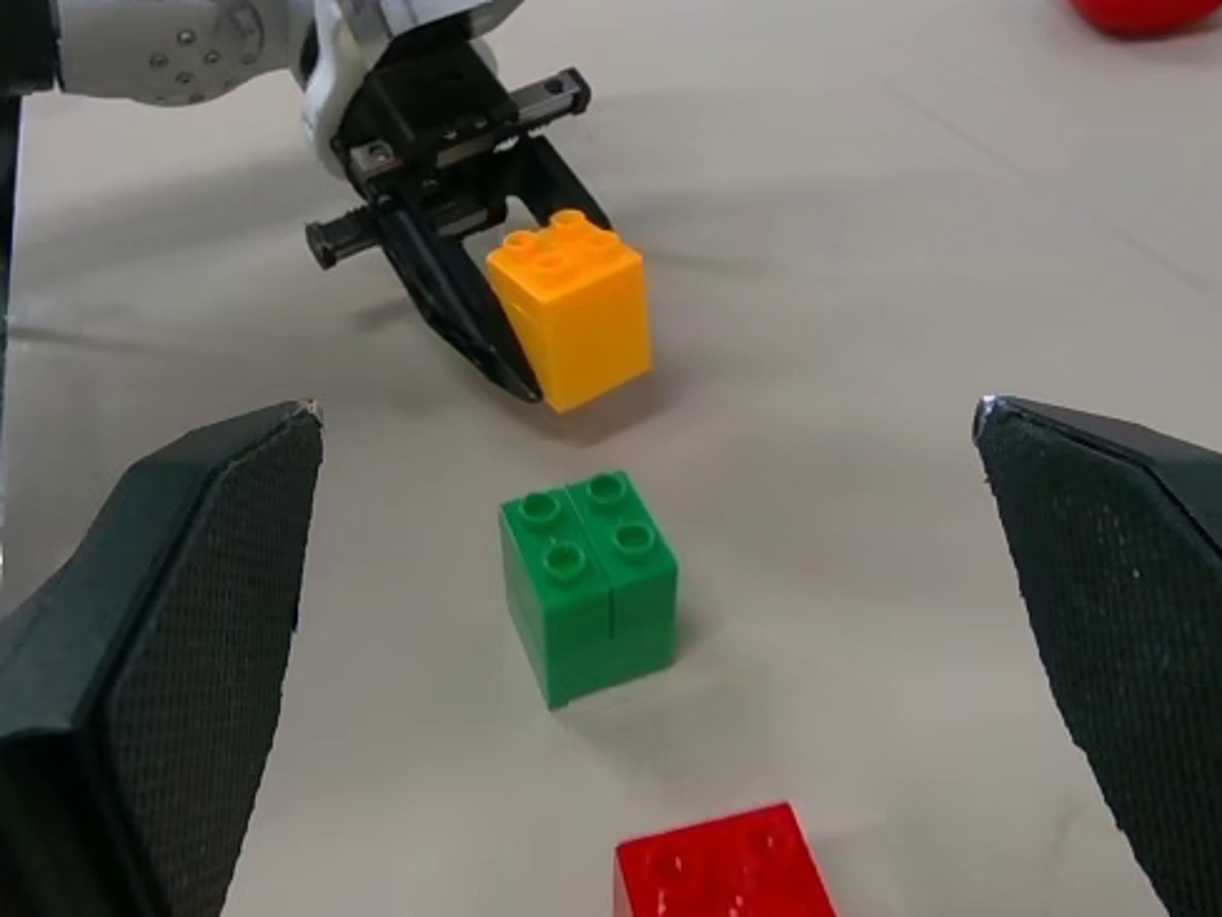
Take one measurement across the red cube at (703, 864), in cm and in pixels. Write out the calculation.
Physical size ~ 3.0 cm
Opposite edges: (614, 864), (815, 864)
Apparent size = 815 - 614 = 201 px
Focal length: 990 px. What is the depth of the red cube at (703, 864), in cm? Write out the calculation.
Depth = focal length * physical size / apparent size = 990 * 3.0 / 201 = 14.8 cm
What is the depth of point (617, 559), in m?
0.20
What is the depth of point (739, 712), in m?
0.21
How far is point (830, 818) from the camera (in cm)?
18.9
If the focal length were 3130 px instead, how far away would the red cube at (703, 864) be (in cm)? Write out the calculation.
Depth = focal length * physical size / apparent size = 3130 * 3.0 / 201 = 46.7 cm
